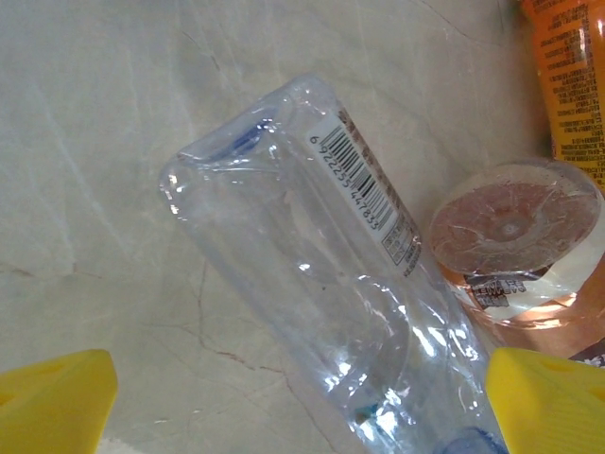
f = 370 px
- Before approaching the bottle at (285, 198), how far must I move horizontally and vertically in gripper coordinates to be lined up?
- You'd move 0.003 m left and 0.042 m up.
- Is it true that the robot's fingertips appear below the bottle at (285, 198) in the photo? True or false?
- True.
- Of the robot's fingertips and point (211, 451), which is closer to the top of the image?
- The robot's fingertips are nearer the top of the image than point (211, 451).
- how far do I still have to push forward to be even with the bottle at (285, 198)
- About 0.010 m along the axis.
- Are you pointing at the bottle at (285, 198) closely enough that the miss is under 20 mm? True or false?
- false
